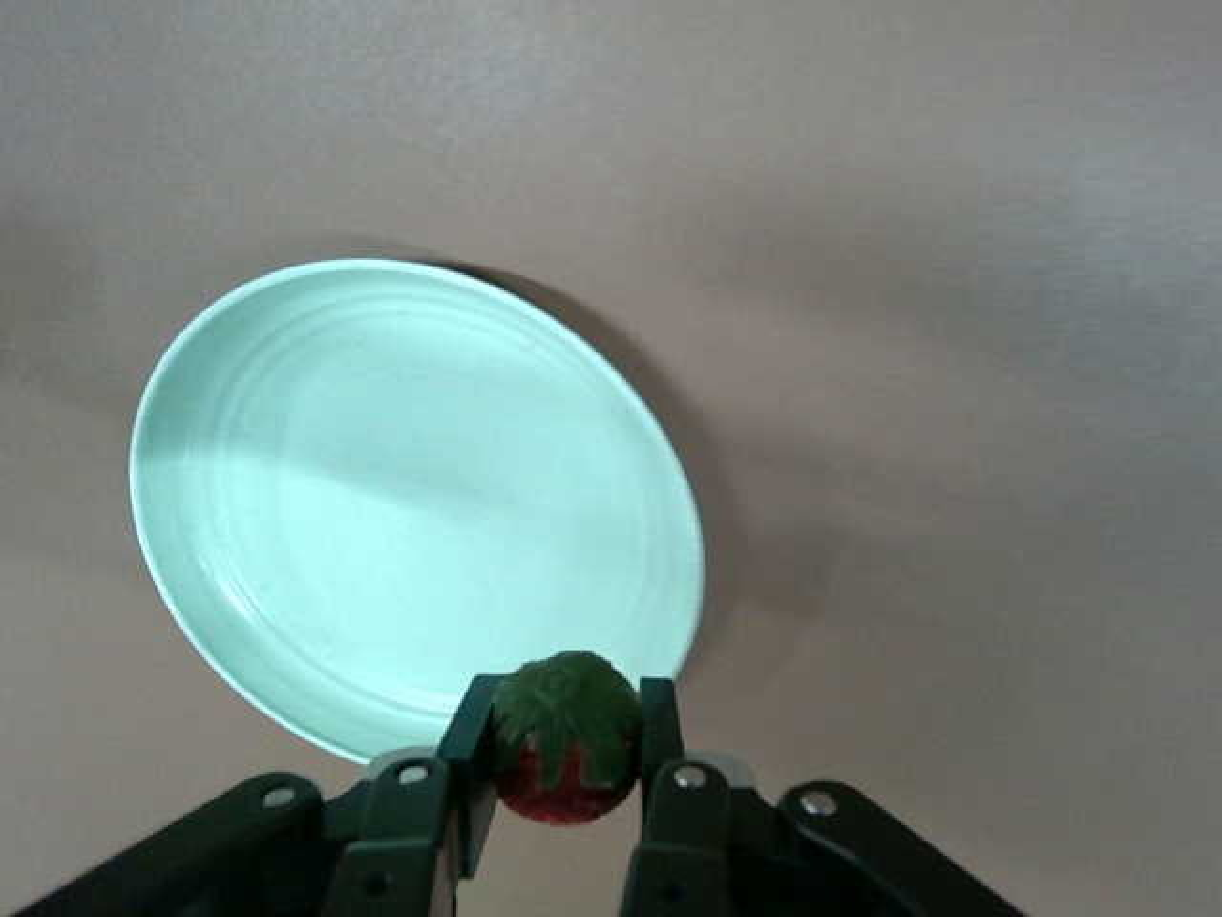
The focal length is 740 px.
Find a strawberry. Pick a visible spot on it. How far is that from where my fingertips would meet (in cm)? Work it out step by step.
Where the fingertips would meet: at (570, 746), depth ~ 16.4 cm
Strawberry: at (566, 734), depth ~ 12.9 cm
Forward = object depth - fingertip depth = 12.9 - 16.4 = -3.5 cm
Right of the fingertips ~ 0.1 cm
Down from the fingertips ~ -1.5 cm
Distance = sqrt(forward**2 + right**2 + down**2) = sqrt((-3.5)**2 + 0.1**2 + (-1.5)**2) = 3.8 cm
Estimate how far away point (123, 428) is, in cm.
27.5
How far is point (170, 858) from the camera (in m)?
0.097
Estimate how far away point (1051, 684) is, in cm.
26.8
